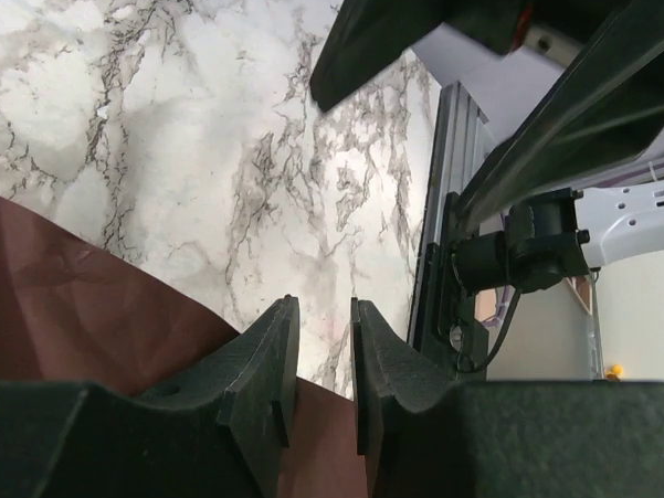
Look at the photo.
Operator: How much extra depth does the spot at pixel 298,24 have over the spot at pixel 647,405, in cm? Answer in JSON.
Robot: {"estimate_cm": 38.9}
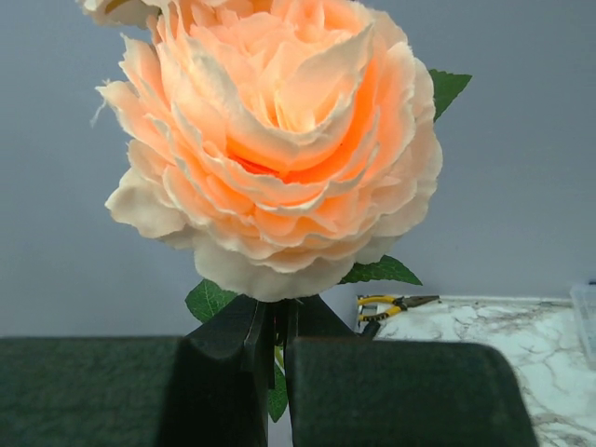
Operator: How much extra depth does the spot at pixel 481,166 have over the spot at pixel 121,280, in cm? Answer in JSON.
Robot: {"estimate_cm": 14.4}
